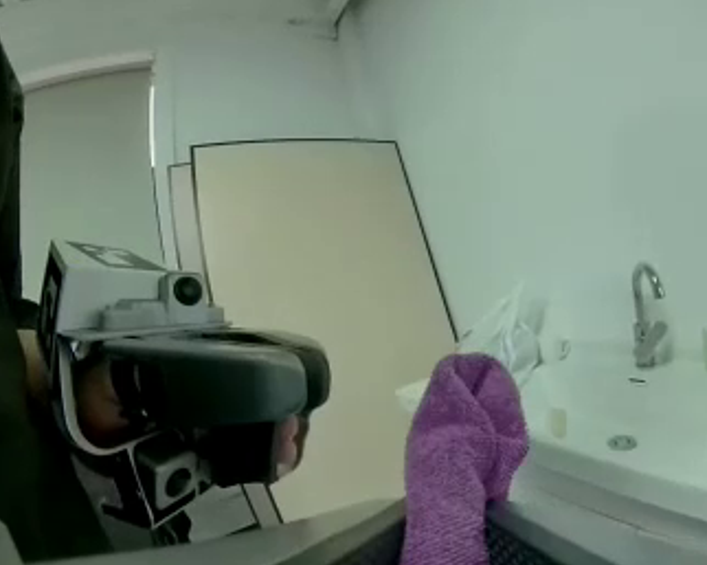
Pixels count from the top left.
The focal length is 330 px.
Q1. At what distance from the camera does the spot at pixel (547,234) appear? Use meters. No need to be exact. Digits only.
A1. 0.90

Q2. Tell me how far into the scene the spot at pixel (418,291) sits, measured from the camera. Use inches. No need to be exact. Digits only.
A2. 57

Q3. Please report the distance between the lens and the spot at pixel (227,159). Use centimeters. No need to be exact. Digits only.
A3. 137

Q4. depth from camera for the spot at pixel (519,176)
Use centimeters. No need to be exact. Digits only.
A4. 97

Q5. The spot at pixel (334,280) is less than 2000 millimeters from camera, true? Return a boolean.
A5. True

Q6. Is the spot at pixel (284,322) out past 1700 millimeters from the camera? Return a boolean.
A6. False

